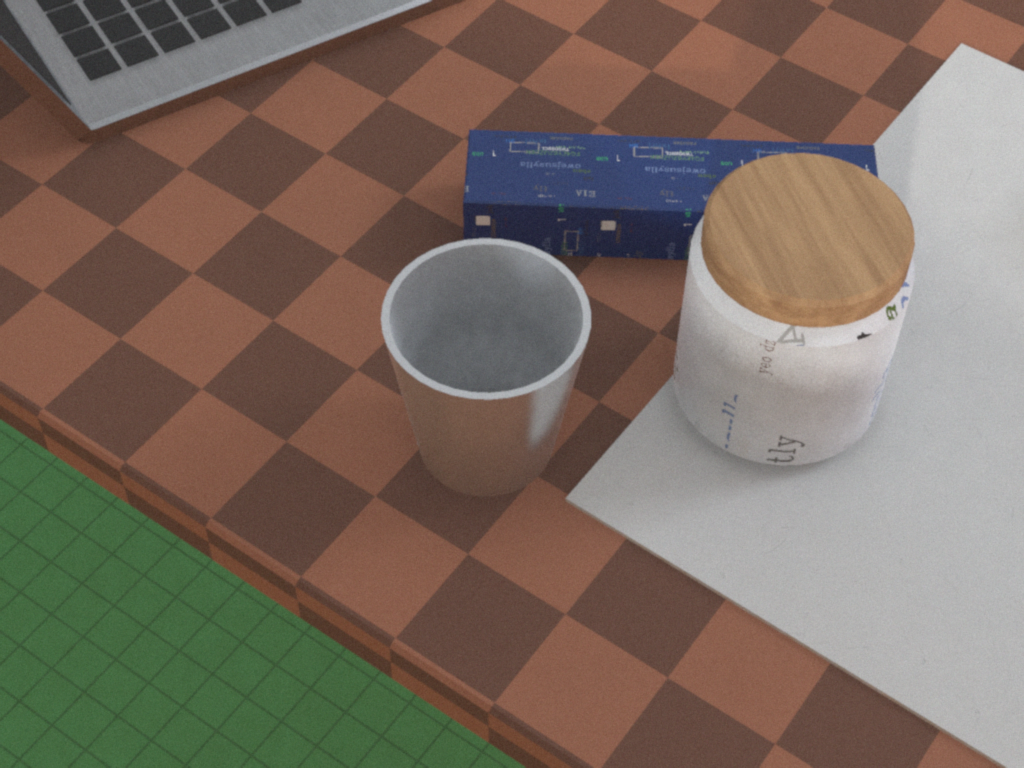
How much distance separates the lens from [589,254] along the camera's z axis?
76.3 centimetres

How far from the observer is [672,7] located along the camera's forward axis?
872 millimetres

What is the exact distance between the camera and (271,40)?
0.835 metres

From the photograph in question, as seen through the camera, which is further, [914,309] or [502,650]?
[914,309]

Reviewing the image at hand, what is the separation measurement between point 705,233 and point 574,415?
0.110 metres

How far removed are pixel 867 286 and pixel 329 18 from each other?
341mm

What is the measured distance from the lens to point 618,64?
33.28 inches

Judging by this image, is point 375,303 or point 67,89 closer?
point 375,303

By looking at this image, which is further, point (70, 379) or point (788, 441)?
point (70, 379)

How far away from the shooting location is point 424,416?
649 millimetres

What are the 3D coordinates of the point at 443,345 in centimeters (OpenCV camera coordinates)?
(-2.7, -1.5, 69.4)

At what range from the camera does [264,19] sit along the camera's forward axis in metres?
0.844

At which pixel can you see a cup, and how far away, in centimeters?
(486,346), 70.2 centimeters

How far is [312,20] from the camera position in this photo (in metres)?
0.844

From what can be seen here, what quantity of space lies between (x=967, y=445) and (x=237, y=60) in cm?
38.1

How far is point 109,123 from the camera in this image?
2.629 feet

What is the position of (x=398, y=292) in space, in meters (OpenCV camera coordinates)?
(-0.043, -0.034, 0.653)

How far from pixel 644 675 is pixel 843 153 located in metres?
0.259
